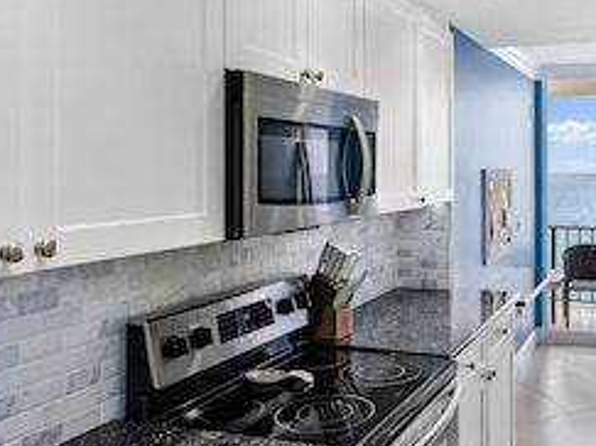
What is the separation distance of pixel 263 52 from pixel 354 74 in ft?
1.91

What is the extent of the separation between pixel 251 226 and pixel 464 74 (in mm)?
2574

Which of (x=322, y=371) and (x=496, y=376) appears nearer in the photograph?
(x=322, y=371)

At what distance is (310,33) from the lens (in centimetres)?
216

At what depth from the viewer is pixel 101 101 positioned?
1.48 meters

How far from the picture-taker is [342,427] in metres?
1.76

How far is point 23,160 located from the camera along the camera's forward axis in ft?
4.38

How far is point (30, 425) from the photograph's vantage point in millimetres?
1726

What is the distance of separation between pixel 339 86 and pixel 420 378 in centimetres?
99

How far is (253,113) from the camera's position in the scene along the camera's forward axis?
1826mm

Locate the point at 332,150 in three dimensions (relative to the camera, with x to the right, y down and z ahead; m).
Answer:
(0.12, -0.23, 2.21)

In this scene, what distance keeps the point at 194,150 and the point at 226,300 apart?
24.7 inches

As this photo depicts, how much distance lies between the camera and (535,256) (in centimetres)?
579

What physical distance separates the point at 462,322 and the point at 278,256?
80 cm

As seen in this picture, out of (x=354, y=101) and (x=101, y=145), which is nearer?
(x=101, y=145)

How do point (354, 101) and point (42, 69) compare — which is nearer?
point (42, 69)

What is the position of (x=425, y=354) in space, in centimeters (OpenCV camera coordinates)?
(45, 44, 235)

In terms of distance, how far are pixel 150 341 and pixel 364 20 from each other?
52.5 inches

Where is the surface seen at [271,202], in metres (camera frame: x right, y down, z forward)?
(-0.05, -0.06, 1.93)

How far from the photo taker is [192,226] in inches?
68.9

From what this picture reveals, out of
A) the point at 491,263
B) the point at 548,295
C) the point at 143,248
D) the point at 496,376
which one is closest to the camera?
the point at 143,248

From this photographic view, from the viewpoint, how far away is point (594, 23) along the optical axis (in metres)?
3.44

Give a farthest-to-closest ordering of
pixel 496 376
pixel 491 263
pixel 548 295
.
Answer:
pixel 548 295 → pixel 491 263 → pixel 496 376
